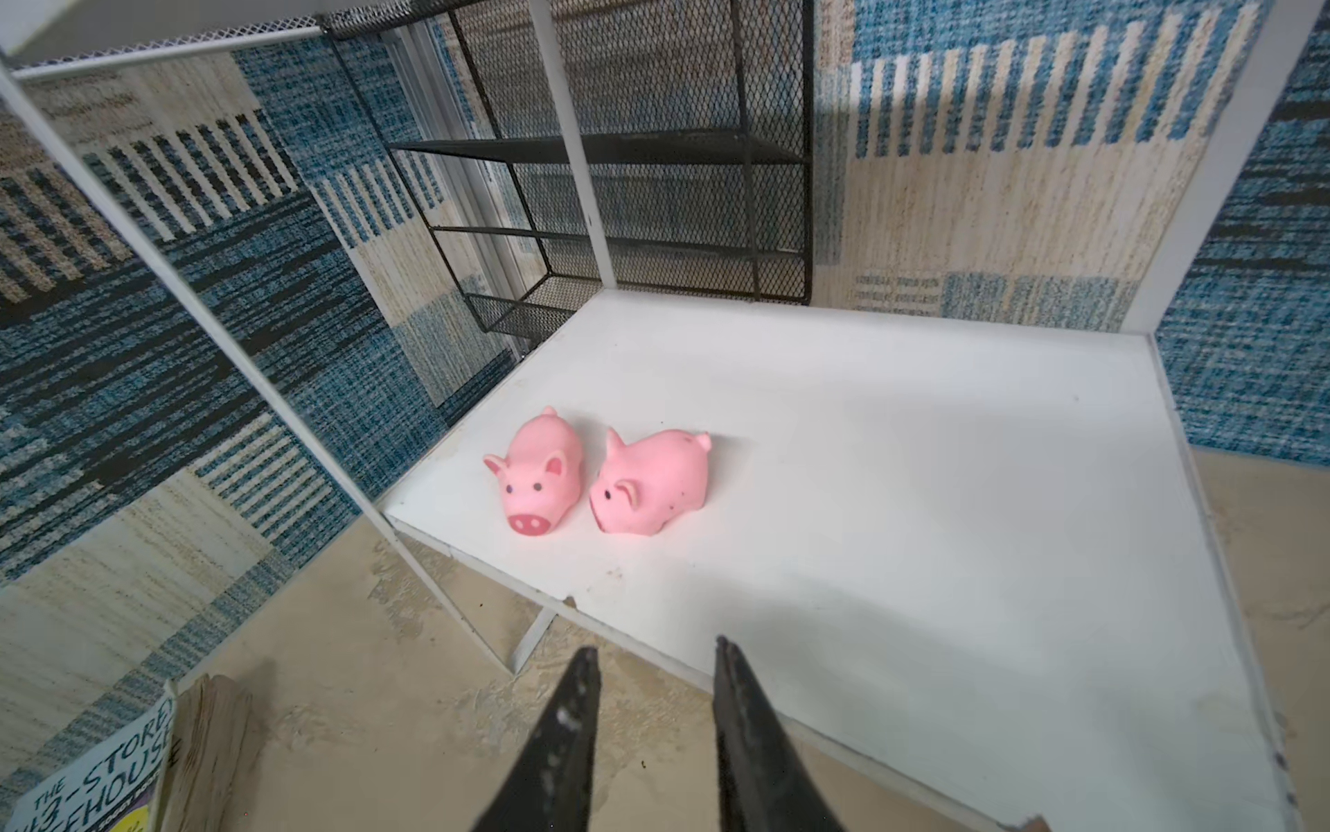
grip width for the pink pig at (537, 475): 3.7 centimetres.
